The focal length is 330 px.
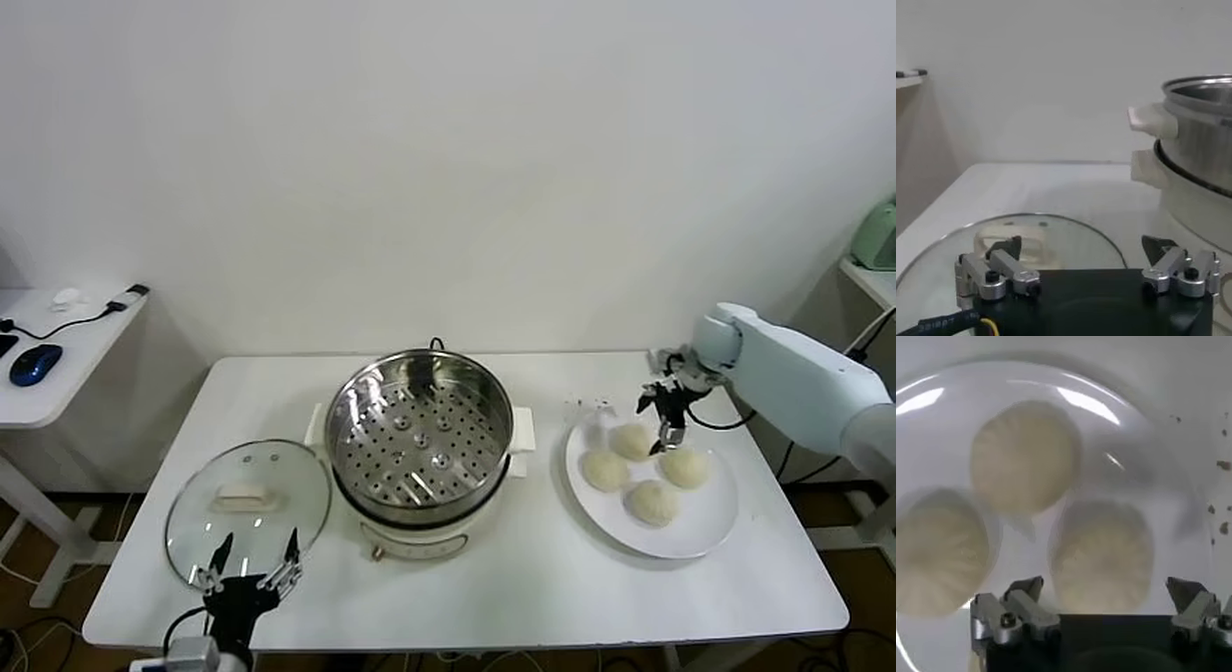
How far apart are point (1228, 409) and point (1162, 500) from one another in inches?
4.38

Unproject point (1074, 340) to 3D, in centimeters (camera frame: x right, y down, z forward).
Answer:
(0.9, -14.1, 28.9)

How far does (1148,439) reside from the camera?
25.8 cm

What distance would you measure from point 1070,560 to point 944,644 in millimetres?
118

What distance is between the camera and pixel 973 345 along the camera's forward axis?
0.285 m

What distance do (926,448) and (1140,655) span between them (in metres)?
0.217

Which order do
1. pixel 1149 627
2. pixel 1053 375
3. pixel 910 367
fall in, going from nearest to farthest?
1. pixel 1149 627
2. pixel 1053 375
3. pixel 910 367

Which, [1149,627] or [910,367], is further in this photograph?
[910,367]

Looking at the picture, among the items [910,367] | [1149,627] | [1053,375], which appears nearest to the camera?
[1149,627]

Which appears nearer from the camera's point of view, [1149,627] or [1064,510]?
[1149,627]

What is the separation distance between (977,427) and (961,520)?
75mm

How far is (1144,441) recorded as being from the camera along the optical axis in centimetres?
25.9

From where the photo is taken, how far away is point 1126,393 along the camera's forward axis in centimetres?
28.7

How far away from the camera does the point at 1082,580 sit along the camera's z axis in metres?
0.272

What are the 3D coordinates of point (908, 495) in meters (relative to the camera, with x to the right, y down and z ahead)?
(-0.119, -0.007, 0.266)

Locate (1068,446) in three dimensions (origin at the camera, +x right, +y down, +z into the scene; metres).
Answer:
(0.005, -0.046, 0.271)

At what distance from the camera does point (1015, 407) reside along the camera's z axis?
26.7 centimetres

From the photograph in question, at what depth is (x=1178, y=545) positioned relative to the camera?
26.4 cm

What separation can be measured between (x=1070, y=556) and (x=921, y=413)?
159mm

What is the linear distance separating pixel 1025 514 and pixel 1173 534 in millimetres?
120

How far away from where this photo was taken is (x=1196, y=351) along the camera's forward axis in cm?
29.3

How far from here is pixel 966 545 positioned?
24.3cm
